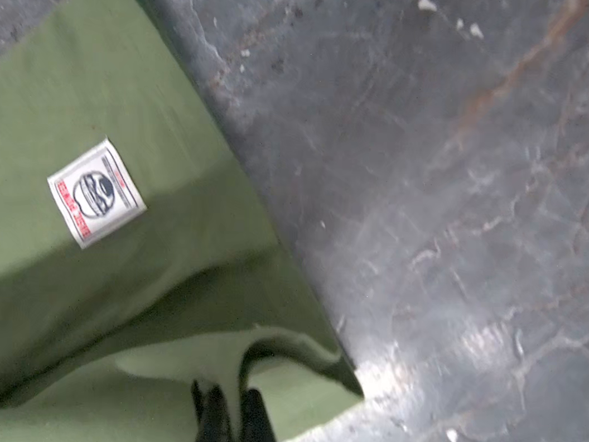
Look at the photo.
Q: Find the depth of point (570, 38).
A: 175 millimeters
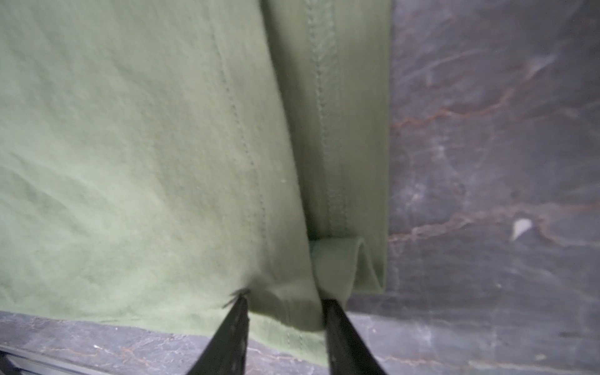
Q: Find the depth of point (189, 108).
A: 69 millimeters
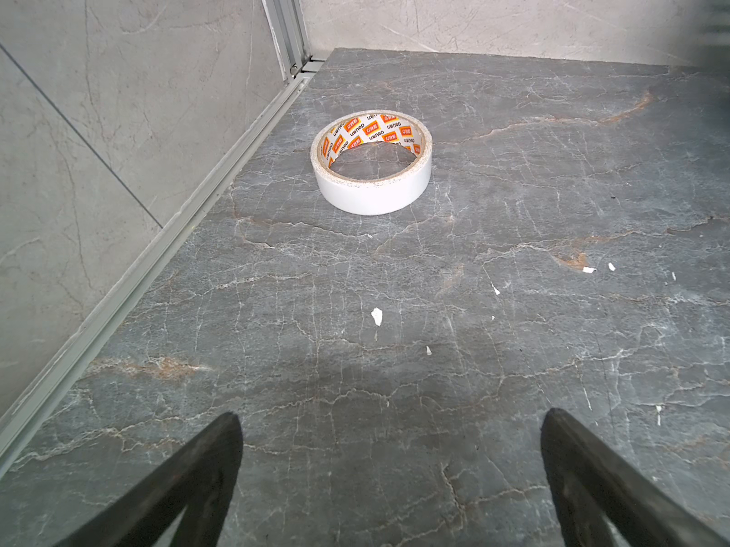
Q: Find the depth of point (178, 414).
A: 163 millimeters
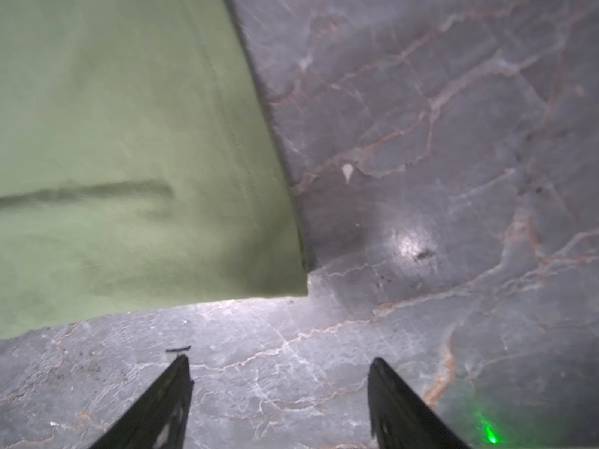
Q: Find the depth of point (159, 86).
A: 109 millimeters
